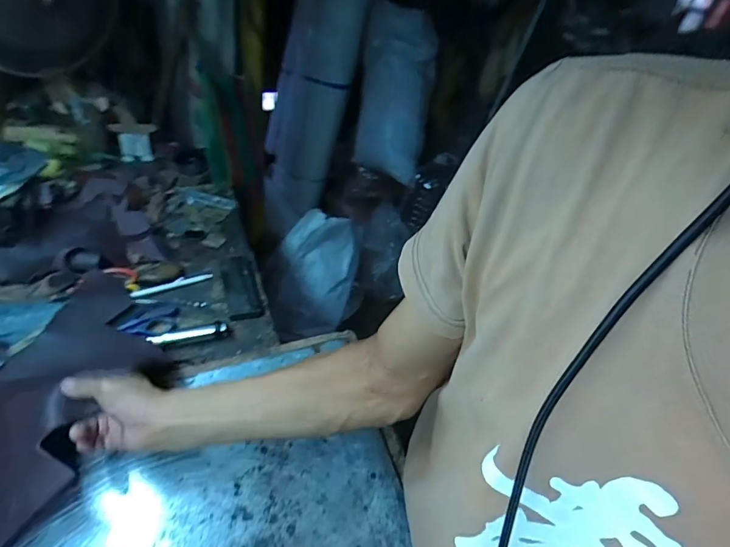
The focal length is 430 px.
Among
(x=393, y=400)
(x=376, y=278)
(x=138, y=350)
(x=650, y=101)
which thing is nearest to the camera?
(x=650, y=101)

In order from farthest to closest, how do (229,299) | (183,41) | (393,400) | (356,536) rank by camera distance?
(183,41), (229,299), (356,536), (393,400)

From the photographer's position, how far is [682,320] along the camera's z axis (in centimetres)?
17.3

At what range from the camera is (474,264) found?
0.271m

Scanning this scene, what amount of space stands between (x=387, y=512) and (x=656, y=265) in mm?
429

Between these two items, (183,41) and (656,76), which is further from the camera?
(183,41)

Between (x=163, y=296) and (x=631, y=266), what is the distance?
694 millimetres

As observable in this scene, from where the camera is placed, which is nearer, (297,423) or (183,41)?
(297,423)

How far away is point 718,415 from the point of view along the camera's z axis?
0.167 metres

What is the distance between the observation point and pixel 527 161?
236mm

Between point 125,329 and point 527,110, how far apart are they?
2.132 feet

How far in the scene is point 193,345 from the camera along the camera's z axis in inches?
25.64

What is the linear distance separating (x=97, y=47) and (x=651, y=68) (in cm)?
136.2

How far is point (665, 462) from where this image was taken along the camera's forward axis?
0.619 feet

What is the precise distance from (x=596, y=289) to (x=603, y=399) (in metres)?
0.053

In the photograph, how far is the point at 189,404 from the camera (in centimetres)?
43.4

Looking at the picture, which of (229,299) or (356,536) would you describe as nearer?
(356,536)

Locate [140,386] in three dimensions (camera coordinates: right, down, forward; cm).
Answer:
(-24.0, 12.1, 45.9)

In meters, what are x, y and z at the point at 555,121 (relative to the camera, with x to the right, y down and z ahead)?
(0.100, -0.080, 0.226)

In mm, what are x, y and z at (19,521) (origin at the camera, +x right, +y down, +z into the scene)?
(-335, 241, 415)

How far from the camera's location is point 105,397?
1.458ft

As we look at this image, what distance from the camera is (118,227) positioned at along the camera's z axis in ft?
2.736

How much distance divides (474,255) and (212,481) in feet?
1.388
